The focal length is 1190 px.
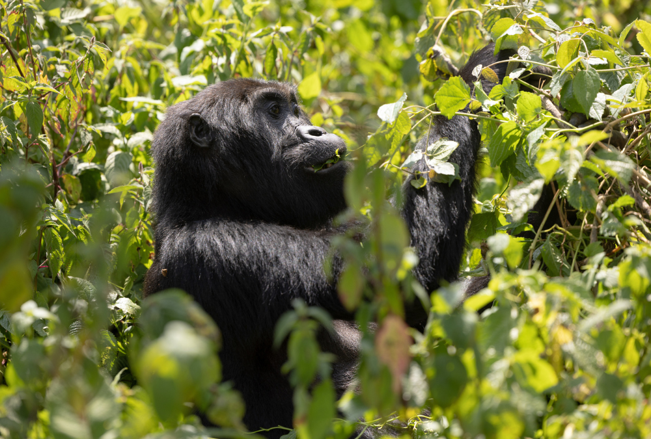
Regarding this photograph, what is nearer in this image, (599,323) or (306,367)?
(306,367)

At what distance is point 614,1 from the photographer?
513 inches

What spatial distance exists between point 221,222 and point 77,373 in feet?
11.4

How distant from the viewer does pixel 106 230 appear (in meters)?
7.60

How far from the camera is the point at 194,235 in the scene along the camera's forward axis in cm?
617

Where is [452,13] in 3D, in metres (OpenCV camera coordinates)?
(0.75, -1.22, 7.02)

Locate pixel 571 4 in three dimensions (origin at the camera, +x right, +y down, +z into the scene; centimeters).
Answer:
(241, -210, 1163)

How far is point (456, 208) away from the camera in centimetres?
603

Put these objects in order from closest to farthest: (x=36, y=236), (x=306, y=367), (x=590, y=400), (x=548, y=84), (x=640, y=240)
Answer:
(x=306, y=367), (x=590, y=400), (x=640, y=240), (x=548, y=84), (x=36, y=236)

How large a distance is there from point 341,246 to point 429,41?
4.84m

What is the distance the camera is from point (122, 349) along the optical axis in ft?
23.9

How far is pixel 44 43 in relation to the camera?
9523 millimetres

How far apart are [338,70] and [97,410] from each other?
14.0 meters

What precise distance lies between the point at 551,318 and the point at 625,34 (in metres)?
2.59

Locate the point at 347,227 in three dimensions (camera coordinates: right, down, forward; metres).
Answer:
(0.13, 0.05, 6.90)

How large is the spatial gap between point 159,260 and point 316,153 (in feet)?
3.85

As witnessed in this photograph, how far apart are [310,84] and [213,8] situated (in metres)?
1.15

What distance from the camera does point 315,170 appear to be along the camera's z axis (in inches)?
273

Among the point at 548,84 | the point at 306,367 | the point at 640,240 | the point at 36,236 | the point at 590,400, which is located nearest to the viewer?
the point at 306,367

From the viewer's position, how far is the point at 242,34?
9.69 m

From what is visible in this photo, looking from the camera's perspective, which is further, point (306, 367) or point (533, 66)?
point (533, 66)

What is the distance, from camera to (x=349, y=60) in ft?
55.6

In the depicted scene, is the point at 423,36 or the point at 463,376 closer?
the point at 463,376
